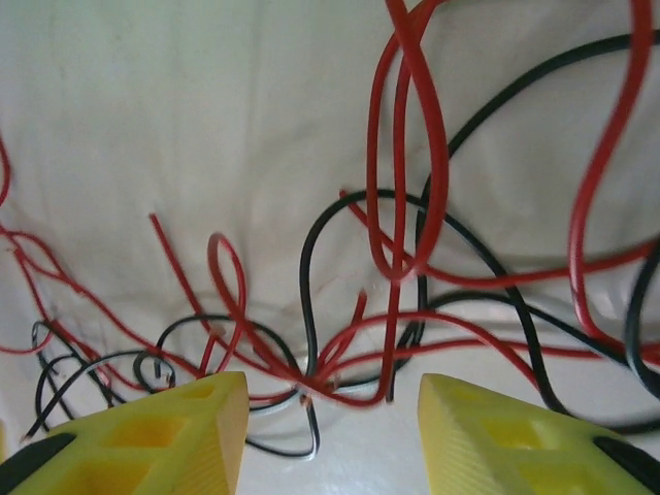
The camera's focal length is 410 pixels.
Between the spot at (220, 439) and the spot at (183, 281), the lens is nearest to the spot at (220, 439).
As the crow flies, the spot at (277, 270) to the spot at (533, 154) is 0.10 m.
For the spot at (94, 108) versus the spot at (533, 154), closer to the camera is the spot at (533, 154).
In this image, the depth of the spot at (277, 270) is roughly 0.17 m.
Taking depth into account, the spot at (183, 281) and the spot at (94, 108) are 0.09 m apart.
Comparing the spot at (476, 235) and the spot at (62, 420), the smaller distance from the camera belongs to the spot at (476, 235).
The real-world distance between the spot at (62, 420) and the spot at (476, 235) is approximately 0.37 m.
